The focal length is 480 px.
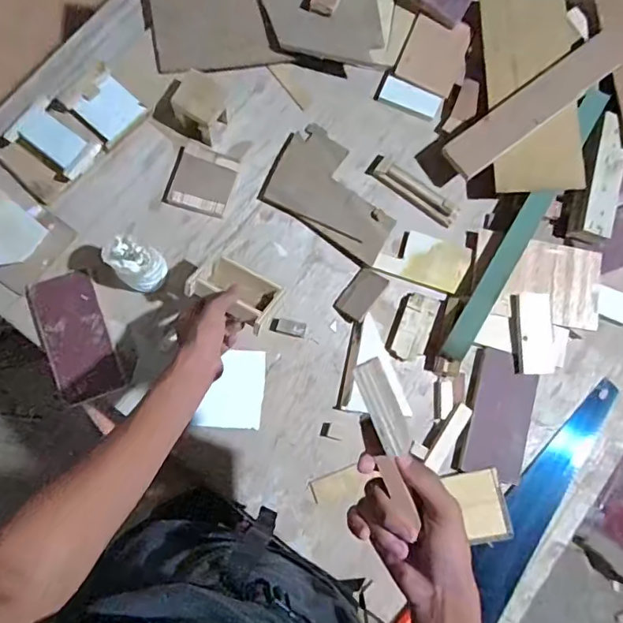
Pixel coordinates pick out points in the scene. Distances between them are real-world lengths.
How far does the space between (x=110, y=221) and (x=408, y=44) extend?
0.588 metres

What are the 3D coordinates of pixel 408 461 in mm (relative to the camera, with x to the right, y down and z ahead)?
(80, 124, 400)

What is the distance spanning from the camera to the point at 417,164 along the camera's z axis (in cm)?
82.5

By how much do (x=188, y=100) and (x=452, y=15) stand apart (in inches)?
18.68

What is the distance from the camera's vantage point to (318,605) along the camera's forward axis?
454mm

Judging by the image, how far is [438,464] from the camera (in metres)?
0.725

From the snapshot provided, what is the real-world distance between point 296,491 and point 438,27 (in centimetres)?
80.6

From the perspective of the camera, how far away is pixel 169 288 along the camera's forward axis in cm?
75.8

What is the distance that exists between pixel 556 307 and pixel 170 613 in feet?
2.242

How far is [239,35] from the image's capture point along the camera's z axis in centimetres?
81.9

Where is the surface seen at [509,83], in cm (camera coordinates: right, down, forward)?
(32.7, -37.5, 79.7)

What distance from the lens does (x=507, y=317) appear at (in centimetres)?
76.1

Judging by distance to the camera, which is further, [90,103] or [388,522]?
[90,103]

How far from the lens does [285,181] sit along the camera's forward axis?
0.792 m

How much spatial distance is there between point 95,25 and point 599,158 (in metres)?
0.861

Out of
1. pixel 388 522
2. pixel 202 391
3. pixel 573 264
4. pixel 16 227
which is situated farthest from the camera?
pixel 573 264

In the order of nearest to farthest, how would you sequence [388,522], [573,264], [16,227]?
[388,522]
[16,227]
[573,264]

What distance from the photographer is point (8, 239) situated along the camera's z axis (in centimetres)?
68.5

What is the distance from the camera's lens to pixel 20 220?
689 mm

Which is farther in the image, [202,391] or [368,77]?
[368,77]

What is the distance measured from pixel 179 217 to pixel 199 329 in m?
0.298

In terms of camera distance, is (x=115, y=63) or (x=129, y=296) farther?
(x=115, y=63)

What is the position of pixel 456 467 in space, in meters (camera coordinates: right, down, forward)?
(0.218, 0.234, 0.728)
